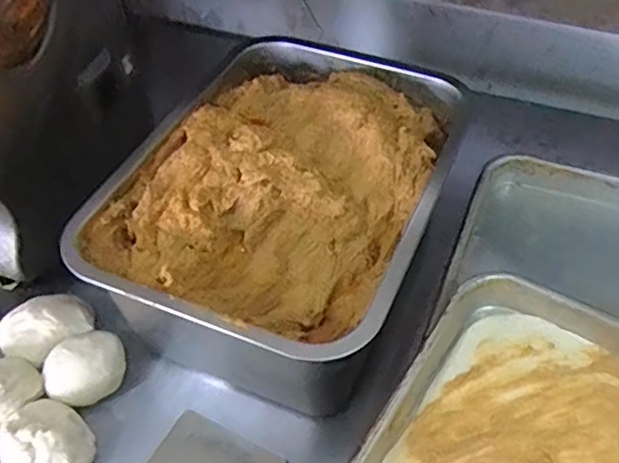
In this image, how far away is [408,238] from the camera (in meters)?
0.483

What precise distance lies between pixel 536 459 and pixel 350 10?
70.4 centimetres

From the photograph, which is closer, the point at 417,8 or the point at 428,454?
the point at 428,454

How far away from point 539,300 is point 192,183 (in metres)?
0.299

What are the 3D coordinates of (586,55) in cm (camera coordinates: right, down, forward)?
(37.2, -23.7, 81.7)

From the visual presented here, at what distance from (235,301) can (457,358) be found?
18.7 centimetres

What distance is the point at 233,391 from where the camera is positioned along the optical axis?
0.576 metres

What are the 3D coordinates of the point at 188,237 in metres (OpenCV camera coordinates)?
(-0.100, 0.005, 0.515)

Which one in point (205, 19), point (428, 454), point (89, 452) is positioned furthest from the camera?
point (205, 19)

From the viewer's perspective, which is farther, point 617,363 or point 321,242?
point 321,242

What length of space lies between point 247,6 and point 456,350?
2.468 feet

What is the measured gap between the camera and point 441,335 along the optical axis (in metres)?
0.420

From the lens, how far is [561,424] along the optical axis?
0.399 meters

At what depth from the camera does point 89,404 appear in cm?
55.7

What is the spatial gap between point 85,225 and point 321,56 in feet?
1.027

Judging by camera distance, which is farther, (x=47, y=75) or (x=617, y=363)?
(x=47, y=75)

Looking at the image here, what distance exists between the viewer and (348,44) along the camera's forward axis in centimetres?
95.4

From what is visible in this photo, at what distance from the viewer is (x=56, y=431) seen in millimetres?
505

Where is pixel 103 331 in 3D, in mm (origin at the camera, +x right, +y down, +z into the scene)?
(-194, 94, 589)

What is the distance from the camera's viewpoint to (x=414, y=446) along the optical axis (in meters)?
0.391

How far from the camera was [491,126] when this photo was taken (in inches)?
31.95

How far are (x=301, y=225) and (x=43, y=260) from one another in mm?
269

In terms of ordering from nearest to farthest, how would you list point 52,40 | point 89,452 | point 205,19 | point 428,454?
point 428,454 → point 89,452 → point 52,40 → point 205,19
